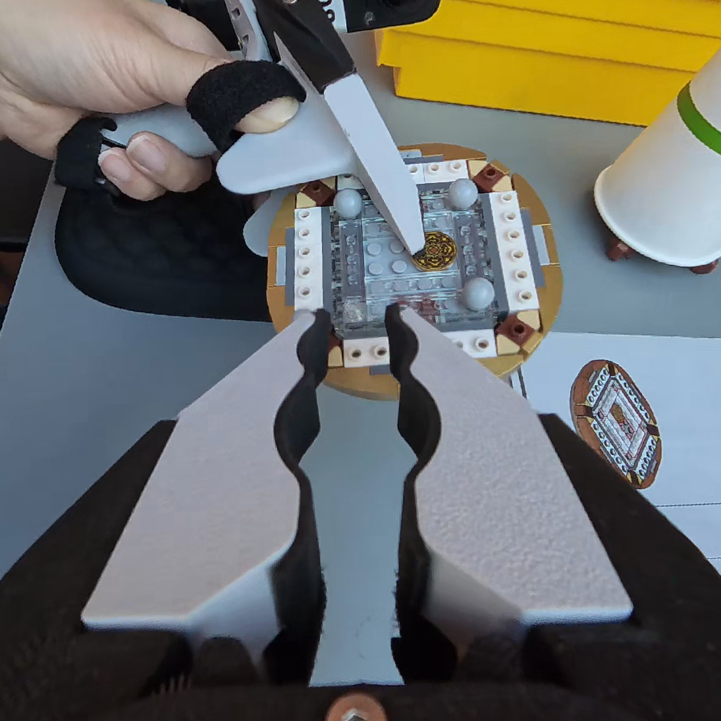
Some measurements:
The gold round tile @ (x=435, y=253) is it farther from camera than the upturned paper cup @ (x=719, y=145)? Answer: nope
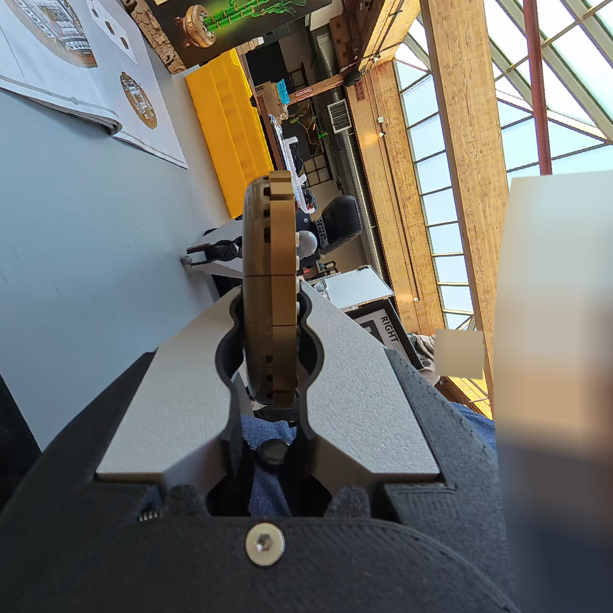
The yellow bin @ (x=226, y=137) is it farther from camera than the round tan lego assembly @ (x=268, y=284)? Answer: yep
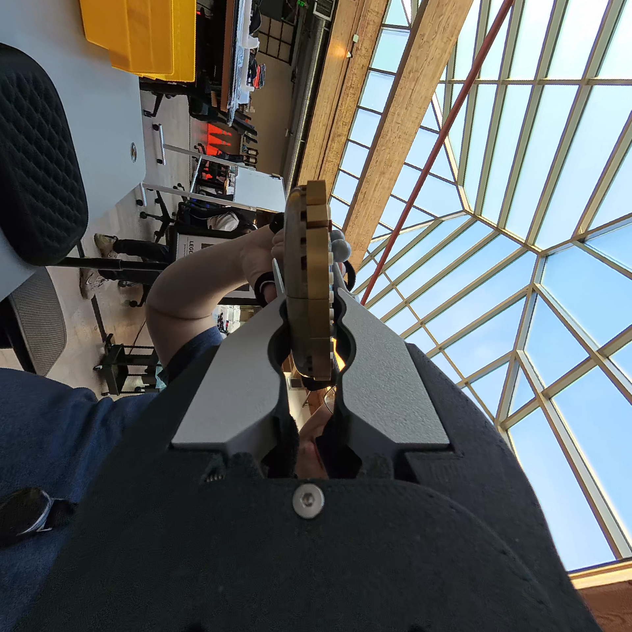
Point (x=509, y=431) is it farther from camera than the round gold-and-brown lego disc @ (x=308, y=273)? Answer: yep
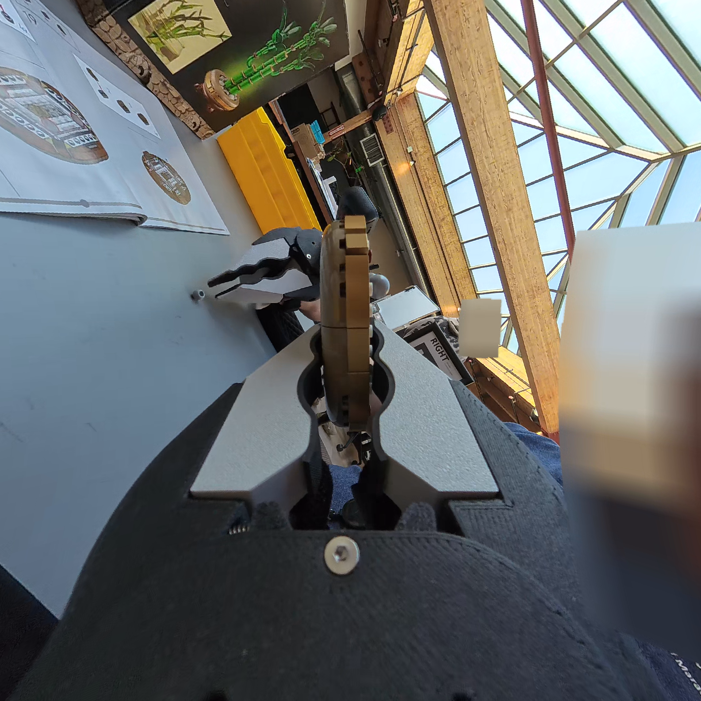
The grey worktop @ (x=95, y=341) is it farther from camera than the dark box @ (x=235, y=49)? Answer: nope
